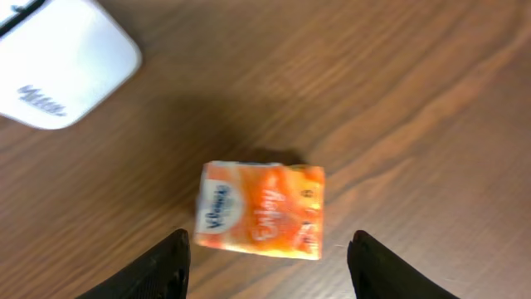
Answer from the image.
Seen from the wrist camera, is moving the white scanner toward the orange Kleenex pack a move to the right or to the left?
right
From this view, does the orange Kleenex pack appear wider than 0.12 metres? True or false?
false
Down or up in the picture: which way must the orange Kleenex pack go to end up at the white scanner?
up
